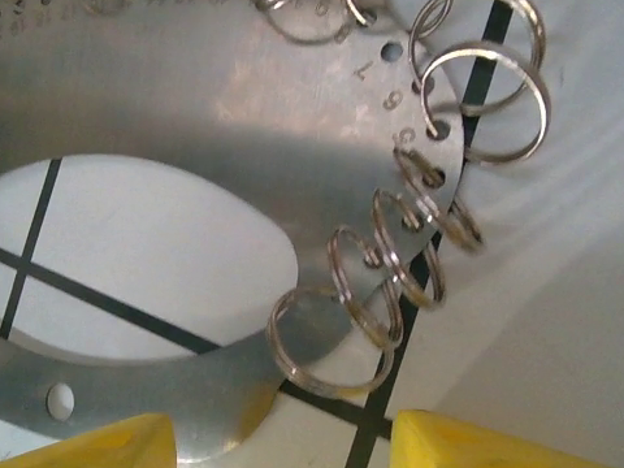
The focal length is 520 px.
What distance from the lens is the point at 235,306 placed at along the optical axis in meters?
0.109

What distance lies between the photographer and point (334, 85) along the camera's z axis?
4.21 inches

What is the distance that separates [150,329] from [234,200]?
0.036 m

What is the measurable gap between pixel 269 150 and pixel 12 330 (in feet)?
0.283

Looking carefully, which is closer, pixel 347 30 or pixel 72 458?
pixel 72 458

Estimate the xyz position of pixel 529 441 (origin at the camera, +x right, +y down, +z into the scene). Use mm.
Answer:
(33, 31, 78)

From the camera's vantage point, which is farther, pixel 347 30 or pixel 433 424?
pixel 347 30

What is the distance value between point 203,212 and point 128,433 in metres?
0.052

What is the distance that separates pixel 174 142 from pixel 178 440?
0.221 feet

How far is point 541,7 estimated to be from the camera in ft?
0.319

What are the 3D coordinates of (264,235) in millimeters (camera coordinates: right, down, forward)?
(-10, 0, 109)

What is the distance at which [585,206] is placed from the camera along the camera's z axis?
0.296 feet

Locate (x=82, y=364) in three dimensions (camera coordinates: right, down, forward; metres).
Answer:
(-0.056, 0.032, 0.121)

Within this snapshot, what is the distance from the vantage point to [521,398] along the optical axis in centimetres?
8.8

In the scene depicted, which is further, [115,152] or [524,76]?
[115,152]

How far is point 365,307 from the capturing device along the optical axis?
0.099 meters

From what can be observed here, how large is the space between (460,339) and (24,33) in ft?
0.458

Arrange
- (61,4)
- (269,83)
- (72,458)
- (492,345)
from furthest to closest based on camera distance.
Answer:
1. (61,4)
2. (269,83)
3. (492,345)
4. (72,458)

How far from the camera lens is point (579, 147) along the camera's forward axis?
92mm

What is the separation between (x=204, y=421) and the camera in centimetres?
10.7

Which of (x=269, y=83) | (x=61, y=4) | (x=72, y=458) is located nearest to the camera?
(x=72, y=458)

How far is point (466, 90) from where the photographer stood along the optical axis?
0.327ft
